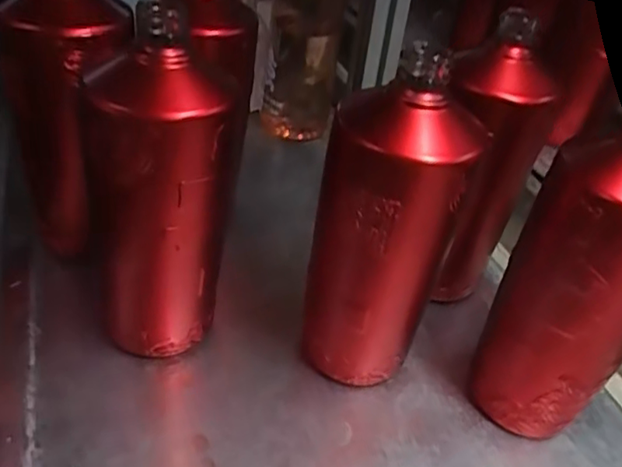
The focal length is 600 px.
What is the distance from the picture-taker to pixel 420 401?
40.8cm

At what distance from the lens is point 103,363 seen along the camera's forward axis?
1.288ft

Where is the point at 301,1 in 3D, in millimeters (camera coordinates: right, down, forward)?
(-11, -266, 687)

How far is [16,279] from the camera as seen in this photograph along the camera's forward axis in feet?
1.421

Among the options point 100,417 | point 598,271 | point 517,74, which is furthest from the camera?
point 517,74

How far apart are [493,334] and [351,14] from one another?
0.439 metres

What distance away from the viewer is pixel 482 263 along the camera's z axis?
489mm

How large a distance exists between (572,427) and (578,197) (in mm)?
181

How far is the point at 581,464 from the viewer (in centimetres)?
38.9

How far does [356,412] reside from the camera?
1.299 ft

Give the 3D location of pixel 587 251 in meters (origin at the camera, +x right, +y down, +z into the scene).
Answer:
(0.147, 0.010, 0.319)

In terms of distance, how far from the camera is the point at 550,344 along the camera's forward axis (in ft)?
1.159

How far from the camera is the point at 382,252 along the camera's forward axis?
0.336 metres

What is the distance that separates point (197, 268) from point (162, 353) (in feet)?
0.254

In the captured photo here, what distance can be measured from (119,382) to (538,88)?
1.111ft

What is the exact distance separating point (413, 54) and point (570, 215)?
0.397 feet

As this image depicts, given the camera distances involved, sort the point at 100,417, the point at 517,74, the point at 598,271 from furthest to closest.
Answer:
the point at 517,74 > the point at 100,417 > the point at 598,271

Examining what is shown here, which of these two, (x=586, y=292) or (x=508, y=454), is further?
(x=508, y=454)

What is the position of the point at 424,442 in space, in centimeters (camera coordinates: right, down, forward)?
(7.2, 13.3, 38.2)

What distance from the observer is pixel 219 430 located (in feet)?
1.203

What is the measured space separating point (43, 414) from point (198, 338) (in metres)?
0.104

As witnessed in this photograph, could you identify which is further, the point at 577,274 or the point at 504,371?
the point at 504,371

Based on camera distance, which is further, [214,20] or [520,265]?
[214,20]
